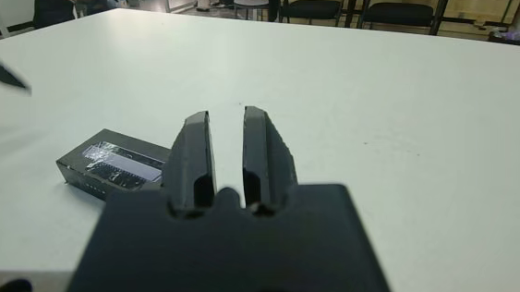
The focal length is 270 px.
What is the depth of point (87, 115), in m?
0.348
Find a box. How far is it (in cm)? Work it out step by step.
Location: (112, 162)
Edge pixels: (100, 199), (121, 134)
Apparent size = sqrt((121 - 100)^2 + (199 - 134)^2) = 68 px
Actual size: about 6.5 cm
Distance = focal length * actual size / apparent size = 270 * 6.5 / 68 = 25.8 cm
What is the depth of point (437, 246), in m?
0.184
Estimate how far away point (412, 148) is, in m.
0.268
